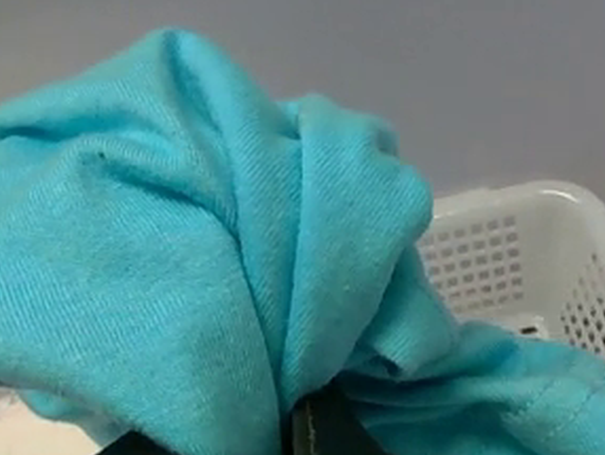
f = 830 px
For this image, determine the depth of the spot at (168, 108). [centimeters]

11.6 centimeters.

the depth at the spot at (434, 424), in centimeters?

Roughly 14.3 centimeters.

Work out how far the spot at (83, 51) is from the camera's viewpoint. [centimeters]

Its depth is about 39.3 centimeters.

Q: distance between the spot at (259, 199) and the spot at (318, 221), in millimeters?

Roughly 9 millimeters.

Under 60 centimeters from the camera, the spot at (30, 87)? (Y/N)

Y

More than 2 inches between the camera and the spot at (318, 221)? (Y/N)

Y

